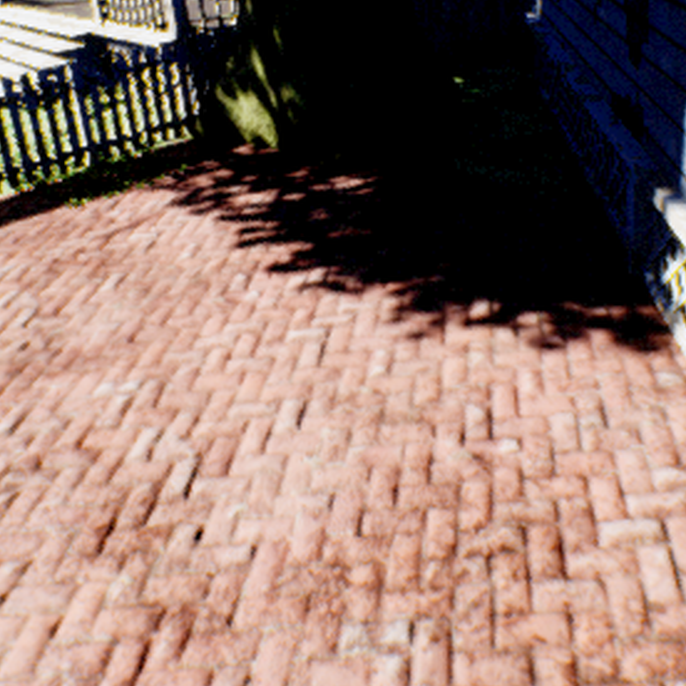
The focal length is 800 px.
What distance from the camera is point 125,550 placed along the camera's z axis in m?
4.27

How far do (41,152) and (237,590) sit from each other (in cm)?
641

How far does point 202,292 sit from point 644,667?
4053mm

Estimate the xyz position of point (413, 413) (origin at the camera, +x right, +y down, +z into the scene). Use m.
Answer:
(0.41, 0.36, 4.95)

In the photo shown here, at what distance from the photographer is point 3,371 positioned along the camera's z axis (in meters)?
5.70

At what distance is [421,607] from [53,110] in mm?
7022

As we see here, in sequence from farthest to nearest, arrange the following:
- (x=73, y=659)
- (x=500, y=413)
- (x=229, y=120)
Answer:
(x=229, y=120) → (x=500, y=413) → (x=73, y=659)

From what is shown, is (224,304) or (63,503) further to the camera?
(224,304)

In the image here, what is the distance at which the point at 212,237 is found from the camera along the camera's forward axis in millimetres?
7280

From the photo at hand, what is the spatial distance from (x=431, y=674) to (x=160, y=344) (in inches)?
121

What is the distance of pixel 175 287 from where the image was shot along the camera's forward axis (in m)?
6.53

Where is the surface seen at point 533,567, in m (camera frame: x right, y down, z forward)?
(0.86, 0.96, 3.98)

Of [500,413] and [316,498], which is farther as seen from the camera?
[500,413]

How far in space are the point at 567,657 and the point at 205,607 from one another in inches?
61.9

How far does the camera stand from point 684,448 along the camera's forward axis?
452cm

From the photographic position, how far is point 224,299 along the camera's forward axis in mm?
6288

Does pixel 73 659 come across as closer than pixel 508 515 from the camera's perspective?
Yes

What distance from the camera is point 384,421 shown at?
491cm

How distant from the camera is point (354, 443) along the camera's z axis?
4775mm

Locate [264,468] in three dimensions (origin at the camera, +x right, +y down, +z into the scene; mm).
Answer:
(-443, 637, 4668)

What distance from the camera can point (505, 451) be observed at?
462 cm

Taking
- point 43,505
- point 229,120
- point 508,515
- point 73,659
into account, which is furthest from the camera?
point 229,120

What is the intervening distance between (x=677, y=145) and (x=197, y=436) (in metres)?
3.32
